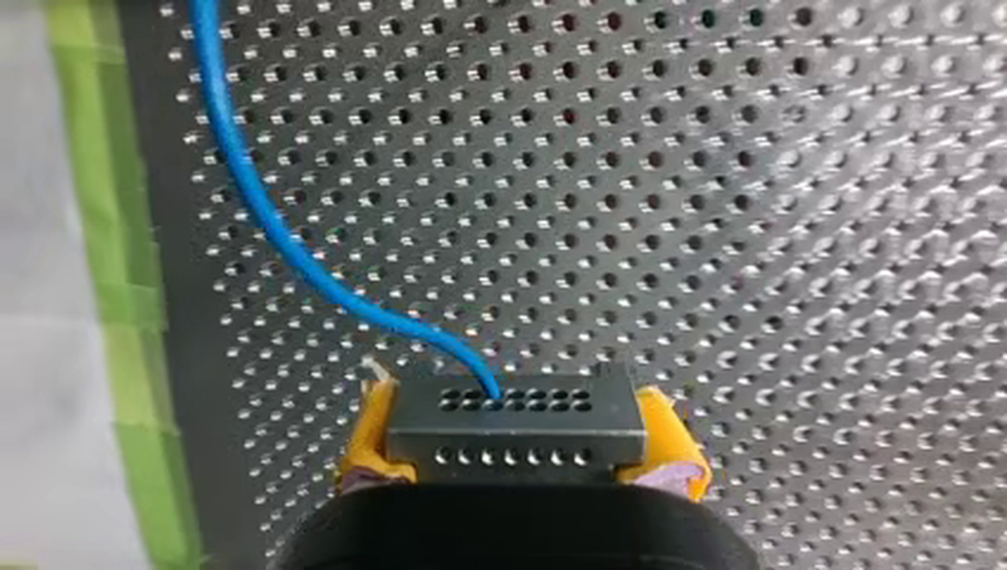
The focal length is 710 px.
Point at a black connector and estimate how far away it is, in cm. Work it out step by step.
Pixel: (516, 426)
Endpoints: (388, 424), (644, 427)
Size in the image = sqrt((644 - 388)^2 + (427 - 424)^2) = 256 px
Physical size: about 4.0 cm
Depth = focal length * physical size / size in the image = 710 * 4.0 / 256 = 11.1 cm
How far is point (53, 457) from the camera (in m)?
0.461
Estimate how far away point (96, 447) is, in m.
0.451
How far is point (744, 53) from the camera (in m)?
0.311
